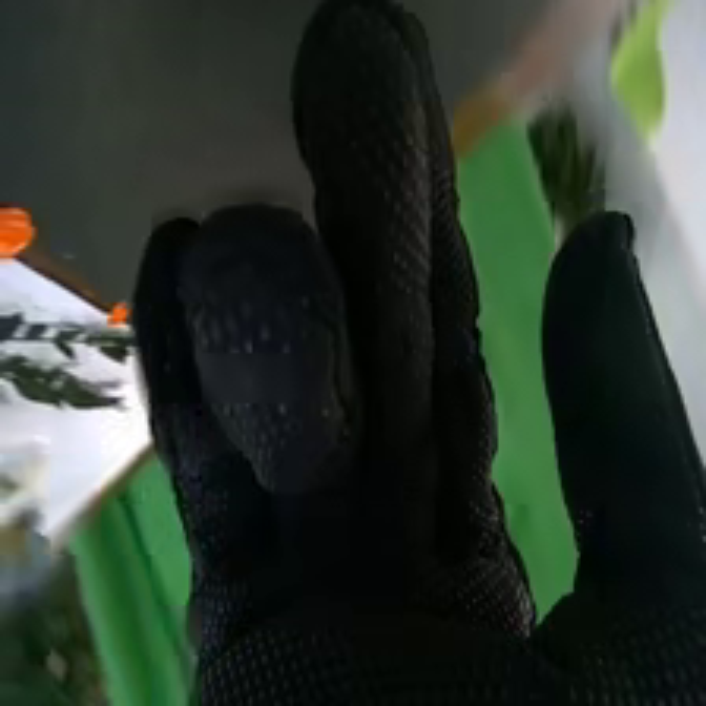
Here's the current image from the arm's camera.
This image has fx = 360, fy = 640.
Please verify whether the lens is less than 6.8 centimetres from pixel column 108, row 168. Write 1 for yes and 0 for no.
0
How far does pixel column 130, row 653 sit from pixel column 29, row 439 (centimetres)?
approximately 124.7 centimetres
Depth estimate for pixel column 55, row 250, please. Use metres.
approximately 0.167 metres
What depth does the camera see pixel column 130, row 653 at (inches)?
approximately 48.2 inches
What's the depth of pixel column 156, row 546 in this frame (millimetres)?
approximately 1301 millimetres
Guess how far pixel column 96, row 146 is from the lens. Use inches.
approximately 5.9 inches
